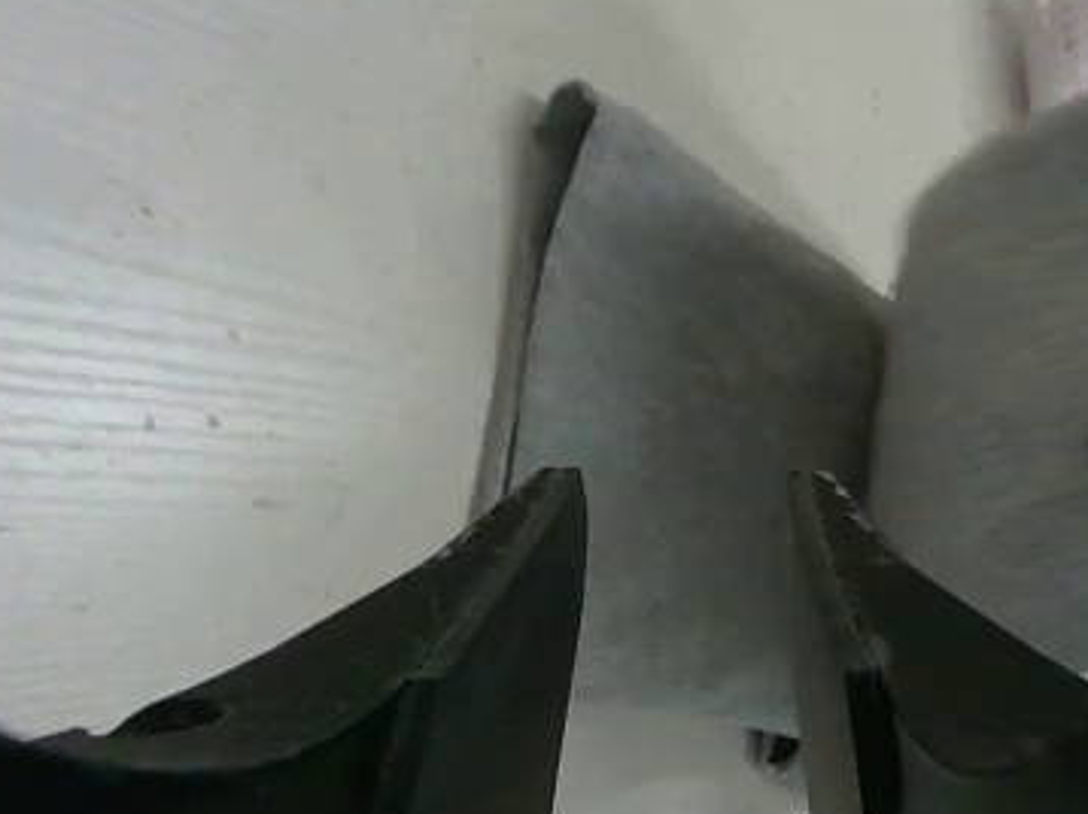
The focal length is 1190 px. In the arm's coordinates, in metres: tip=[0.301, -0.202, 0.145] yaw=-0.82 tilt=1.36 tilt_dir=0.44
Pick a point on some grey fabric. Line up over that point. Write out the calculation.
Grey fabric: at (700, 362)
Where the gripper would land: (119, 579)
Gap right in the picture ~ 0.162 m
Gap up in the picture ~ 0.083 m
Picture right, in the arm's axes = (cos(yaw), sin(yaw)) = (cos(-0.82), sin(-0.82)) = (0.682, -0.731)
Picture up, in the arm's axes = (-sin(yaw), cos(yaw)) = (0.731, 0.682)
Move = gap right * picture right + gap up * picture up = 0.162 * (0.682, -0.731) + 0.083 * (0.731, 0.682) = (0.171, -0.062) m
Goal = tip + move = (0.301, -0.202) + (0.171, -0.062) = (0.472, -0.264) m
Distance to move = sqrt(0.171**2 + (-0.062)**2) = 0.182 m
Lined up before the move (within 0.02 m)? 0.182 >= 0.02, so no
